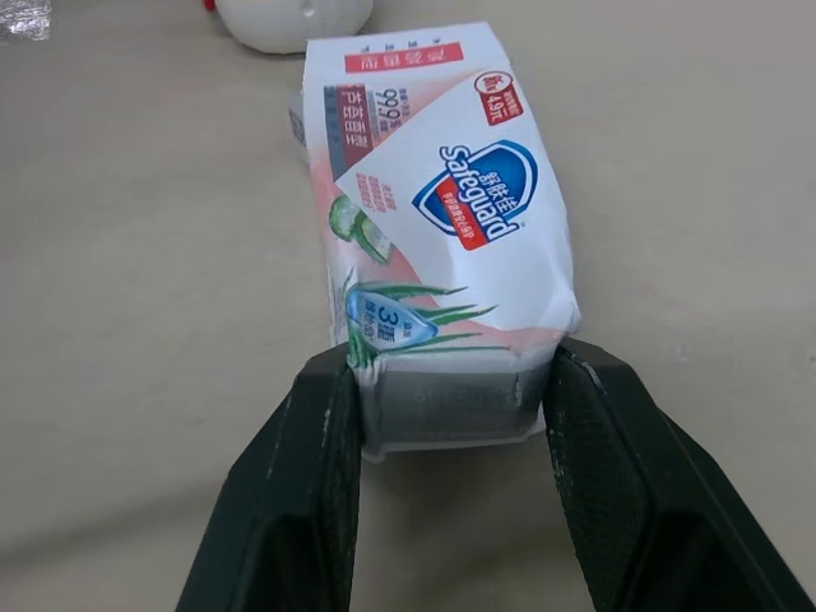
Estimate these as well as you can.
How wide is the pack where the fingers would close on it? 1.9 inches
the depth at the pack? 3.8 inches
